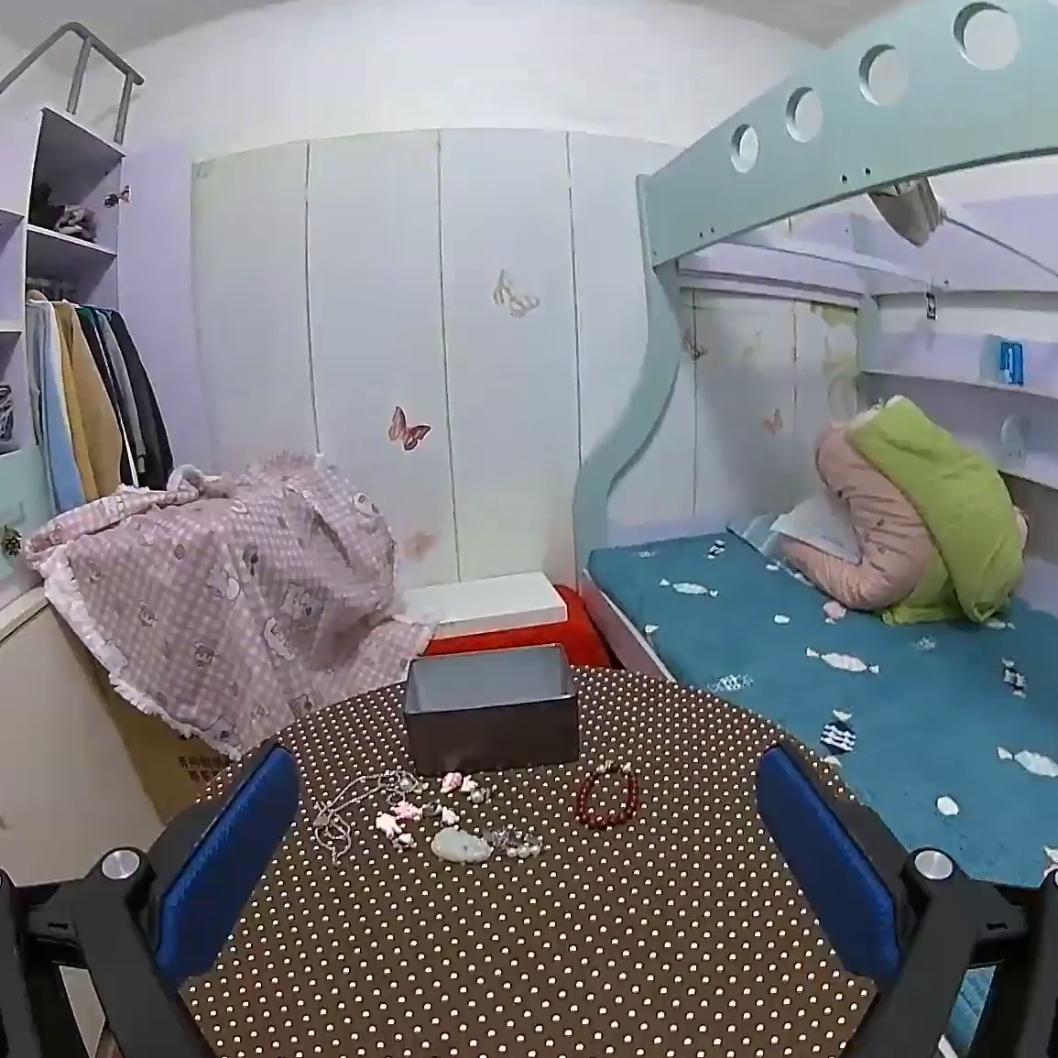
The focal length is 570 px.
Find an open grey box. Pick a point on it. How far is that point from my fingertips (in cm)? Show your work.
Where the fingertips would meet: at (532, 743), depth ~ 12.9 cm
Open grey box: at (491, 710), depth ~ 44.1 cm
Ahead = object depth - fingertip depth = 44.1 - 12.9 = 31.2 cm
Right of the fingertips ~ -3.0 cm
Down from the fingertips ~ 6.1 cm
Straight-line distance = sqrt(ahead**2 + right**2 + down**2) = sqrt(31.2**2 + (-3.0)**2 + 6.1**2) = 31.9 cm
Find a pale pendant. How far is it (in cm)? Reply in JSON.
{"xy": [462, 844], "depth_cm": 37.6}
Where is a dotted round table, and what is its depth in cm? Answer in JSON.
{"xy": [528, 1017], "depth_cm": 24.7}
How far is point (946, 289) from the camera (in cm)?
124.8
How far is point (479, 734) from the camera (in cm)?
44.8
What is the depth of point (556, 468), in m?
1.72
